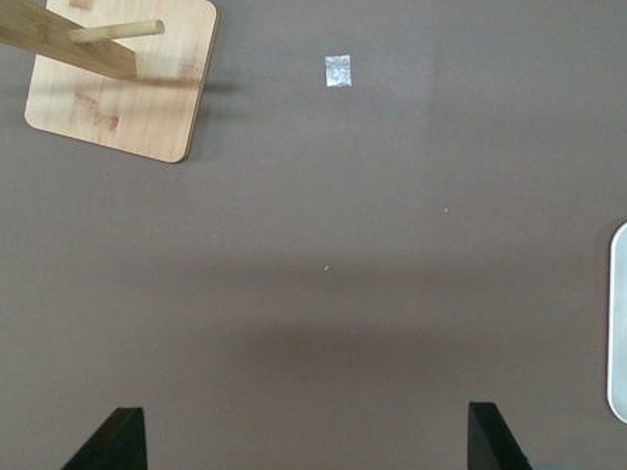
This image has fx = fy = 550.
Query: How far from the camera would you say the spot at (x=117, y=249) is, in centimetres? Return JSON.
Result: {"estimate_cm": 56.9}
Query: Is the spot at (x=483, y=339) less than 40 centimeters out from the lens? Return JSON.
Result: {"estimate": false}
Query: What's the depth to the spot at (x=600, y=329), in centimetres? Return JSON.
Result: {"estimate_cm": 55.0}
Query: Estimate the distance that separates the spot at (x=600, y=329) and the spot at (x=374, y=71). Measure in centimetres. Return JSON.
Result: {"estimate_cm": 35.1}
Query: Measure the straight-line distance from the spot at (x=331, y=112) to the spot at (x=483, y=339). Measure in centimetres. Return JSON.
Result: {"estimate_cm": 27.9}
